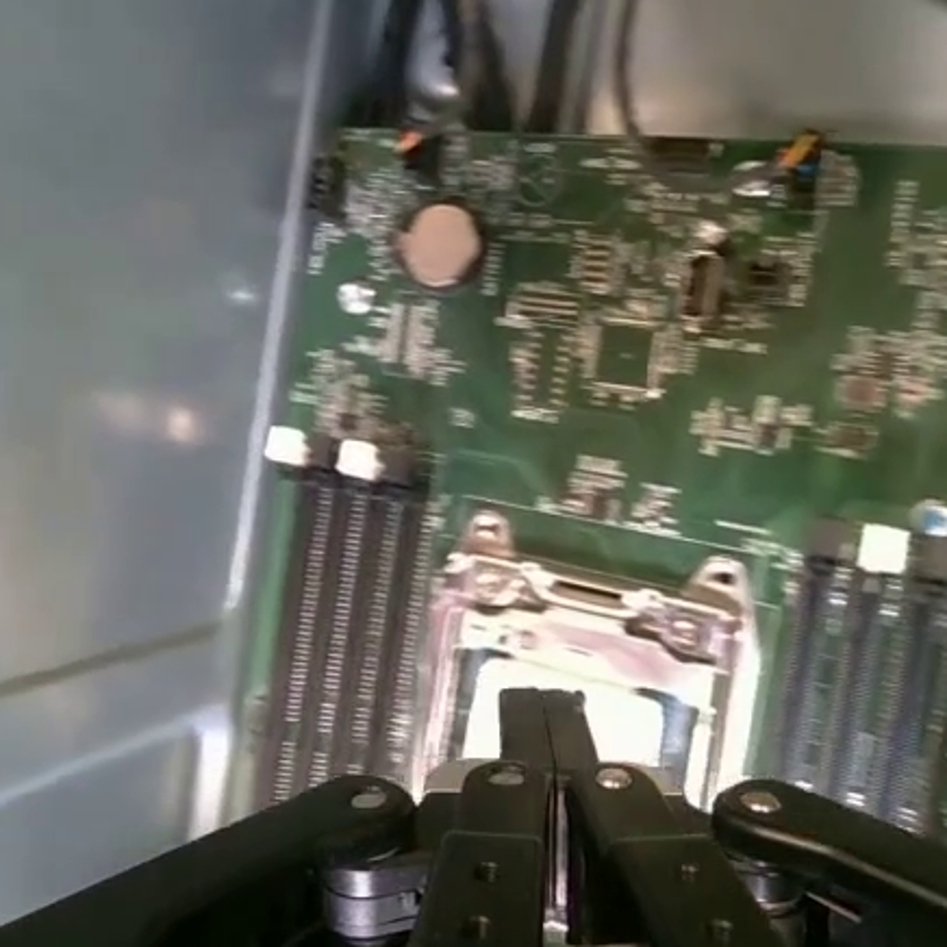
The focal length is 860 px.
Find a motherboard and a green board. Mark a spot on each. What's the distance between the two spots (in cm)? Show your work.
Motherboard: pixel (780, 465), depth ≈ 18.3 cm
Green board: pixel (939, 352), depth ≈ 17.3 cm
Offset across the image ≈ 3.7 cm
Depth offset = 18.3 - 17.3 = 1.0 cm
Total distance = sqrt(offset across the image^2 + depth offset^2) = sqrt(3.7^2 + 1.0^2) = 3.8 cm
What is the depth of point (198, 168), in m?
0.19
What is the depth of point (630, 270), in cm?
19.5
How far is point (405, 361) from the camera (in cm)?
21.5
